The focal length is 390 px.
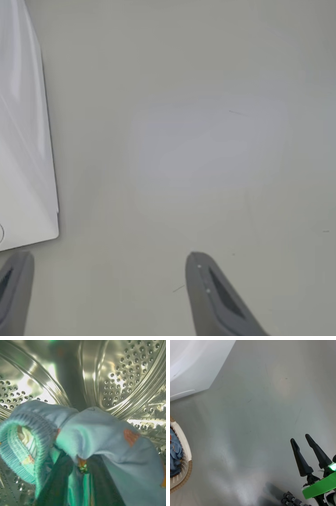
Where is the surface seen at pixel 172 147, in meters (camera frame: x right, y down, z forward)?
(0.006, -0.027, 0.553)

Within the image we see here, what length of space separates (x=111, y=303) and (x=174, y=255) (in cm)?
9.2

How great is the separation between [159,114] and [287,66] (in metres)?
0.210

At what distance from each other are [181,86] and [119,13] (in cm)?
24.5

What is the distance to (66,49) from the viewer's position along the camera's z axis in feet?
2.323

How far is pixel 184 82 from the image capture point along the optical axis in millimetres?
632

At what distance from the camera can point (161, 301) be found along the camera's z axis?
0.417 metres

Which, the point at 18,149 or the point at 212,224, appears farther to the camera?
the point at 212,224

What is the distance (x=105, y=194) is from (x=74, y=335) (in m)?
0.188

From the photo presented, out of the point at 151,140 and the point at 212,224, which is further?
the point at 151,140

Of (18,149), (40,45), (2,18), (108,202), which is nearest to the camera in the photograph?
(18,149)

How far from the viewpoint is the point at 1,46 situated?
0.382 metres

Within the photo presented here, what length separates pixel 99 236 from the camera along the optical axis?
0.471 meters

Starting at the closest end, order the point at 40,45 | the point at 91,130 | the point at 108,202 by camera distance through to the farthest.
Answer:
the point at 108,202 < the point at 91,130 < the point at 40,45

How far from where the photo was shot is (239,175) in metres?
0.516

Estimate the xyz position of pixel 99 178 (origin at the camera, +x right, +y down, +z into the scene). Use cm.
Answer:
(-9.5, 1.5, 52.8)

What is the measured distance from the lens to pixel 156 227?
0.475 meters

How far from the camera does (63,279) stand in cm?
43.8

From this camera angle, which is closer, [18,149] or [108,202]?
[18,149]

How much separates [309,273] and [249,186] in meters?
0.127

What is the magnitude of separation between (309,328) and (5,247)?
35.1 cm

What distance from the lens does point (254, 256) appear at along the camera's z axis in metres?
0.445

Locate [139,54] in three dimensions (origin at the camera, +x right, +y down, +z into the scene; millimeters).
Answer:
(-50, -197, 684)
